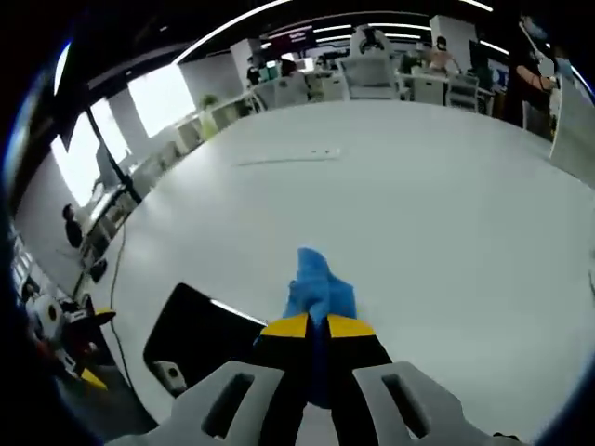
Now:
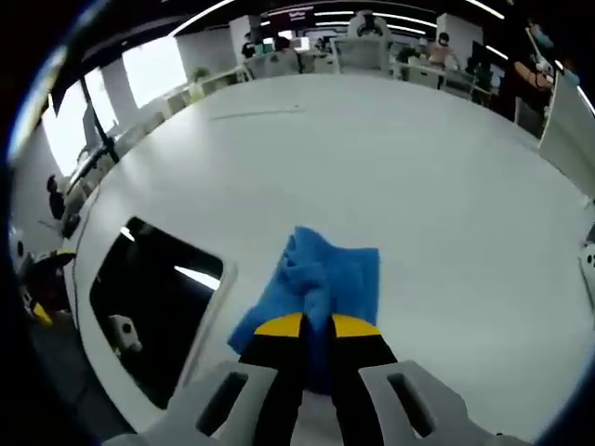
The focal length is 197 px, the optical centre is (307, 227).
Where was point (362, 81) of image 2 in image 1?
[376, 108]
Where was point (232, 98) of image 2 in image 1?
[248, 134]
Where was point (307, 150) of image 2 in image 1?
[347, 212]
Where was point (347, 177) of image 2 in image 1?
[389, 244]
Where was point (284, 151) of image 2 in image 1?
[324, 215]
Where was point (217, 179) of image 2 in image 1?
[263, 247]
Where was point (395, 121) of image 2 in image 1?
[420, 163]
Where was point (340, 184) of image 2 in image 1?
[384, 253]
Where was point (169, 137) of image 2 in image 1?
[193, 183]
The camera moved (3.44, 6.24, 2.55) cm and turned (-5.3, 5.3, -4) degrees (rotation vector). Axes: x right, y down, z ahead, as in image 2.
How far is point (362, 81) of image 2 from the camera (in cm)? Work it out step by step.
Same point in image 1: (376, 108)
Lens distortion: too large to triangulate
Estimated depth ≈ 57.9 cm
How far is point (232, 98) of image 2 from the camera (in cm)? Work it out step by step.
Same point in image 1: (248, 134)
Lens distortion: too large to triangulate
Estimated depth ≈ 57.7 cm
